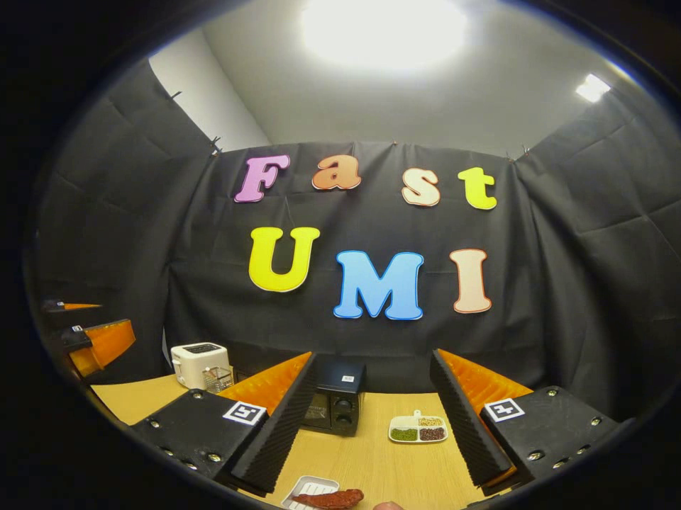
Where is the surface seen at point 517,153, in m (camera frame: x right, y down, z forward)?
(1.136, -0.793, 1.033)

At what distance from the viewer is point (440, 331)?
744mm

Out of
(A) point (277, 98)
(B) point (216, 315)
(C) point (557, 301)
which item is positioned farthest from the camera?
(A) point (277, 98)

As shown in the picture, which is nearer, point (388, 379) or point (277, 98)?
point (388, 379)

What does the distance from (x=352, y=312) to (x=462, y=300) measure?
42.0 centimetres

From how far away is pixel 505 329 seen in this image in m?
0.69

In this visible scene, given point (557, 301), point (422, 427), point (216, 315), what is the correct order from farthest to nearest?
point (216, 315) > point (557, 301) > point (422, 427)

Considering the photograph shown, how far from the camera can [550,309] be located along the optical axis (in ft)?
2.00

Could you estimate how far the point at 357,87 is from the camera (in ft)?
4.79

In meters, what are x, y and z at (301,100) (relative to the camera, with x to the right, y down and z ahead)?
(-0.441, -1.675, 1.712)

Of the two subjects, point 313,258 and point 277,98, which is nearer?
point 313,258

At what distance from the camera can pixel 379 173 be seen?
3.280 ft

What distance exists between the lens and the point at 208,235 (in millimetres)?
982

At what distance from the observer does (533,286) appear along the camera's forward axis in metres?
0.71

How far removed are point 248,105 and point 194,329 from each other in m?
2.36

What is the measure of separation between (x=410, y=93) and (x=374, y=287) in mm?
1743

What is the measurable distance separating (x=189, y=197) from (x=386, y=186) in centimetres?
102.6

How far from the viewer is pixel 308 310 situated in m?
0.85

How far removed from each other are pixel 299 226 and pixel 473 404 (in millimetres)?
942

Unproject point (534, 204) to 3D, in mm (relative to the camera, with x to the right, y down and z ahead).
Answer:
(961, -305, 818)

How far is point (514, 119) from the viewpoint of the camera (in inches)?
37.63

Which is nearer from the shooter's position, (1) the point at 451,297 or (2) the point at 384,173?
(1) the point at 451,297

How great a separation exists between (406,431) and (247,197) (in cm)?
119.2
